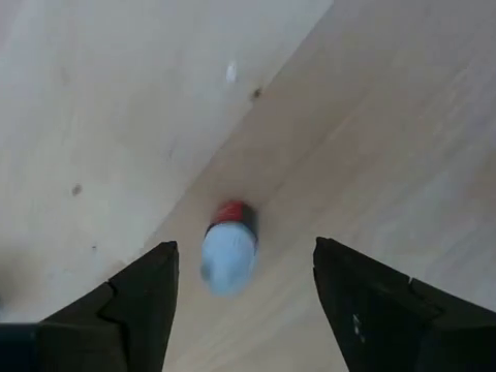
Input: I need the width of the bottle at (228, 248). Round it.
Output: 2 cm.
